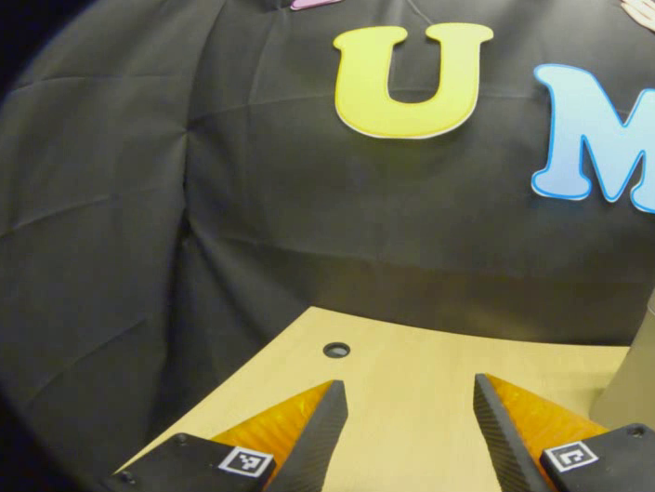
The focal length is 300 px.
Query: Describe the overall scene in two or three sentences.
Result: A gripper with two black and orange fingers reaches over a light wooden surface with a small dark round fitting in it. Behind the surface hangs a wrinkled black cloth decorated with large colourful cut-out letters, including a yellow U and a blue M. Part of a beige object is visible at the right edge.
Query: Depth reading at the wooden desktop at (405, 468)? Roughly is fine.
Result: 31 cm
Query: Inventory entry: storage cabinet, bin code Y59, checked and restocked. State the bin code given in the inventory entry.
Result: Y59
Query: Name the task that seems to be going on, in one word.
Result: Unclear
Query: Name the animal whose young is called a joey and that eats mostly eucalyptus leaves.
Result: The koala
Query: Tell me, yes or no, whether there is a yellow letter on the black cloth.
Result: Yes, a yellow U.
